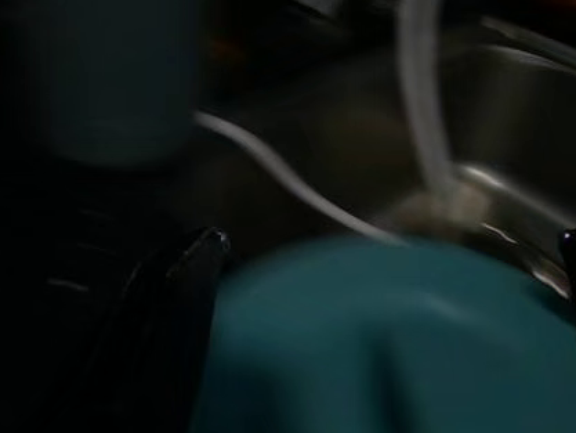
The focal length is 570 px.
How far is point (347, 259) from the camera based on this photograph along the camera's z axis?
26.5 centimetres

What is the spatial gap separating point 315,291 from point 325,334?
0.020 meters

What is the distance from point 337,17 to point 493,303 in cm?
37.1

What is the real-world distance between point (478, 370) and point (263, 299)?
0.100m

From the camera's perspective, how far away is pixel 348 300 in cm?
25.7

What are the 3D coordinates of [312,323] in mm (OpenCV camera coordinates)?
(11, 46, 249)

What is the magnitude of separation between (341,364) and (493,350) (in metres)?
0.071

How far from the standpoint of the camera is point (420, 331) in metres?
0.255

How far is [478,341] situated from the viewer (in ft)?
0.831

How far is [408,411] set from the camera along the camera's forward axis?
22.6 cm

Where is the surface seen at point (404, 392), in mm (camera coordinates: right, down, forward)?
(48, 72, 232)

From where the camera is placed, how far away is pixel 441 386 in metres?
0.237

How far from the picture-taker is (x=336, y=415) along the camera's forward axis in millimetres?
222

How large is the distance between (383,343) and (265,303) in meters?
0.055

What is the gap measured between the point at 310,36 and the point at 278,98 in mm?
115

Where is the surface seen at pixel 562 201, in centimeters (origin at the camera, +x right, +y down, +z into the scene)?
(35.2, -1.9, 68.4)

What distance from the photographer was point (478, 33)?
634mm

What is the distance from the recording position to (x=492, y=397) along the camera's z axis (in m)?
0.234
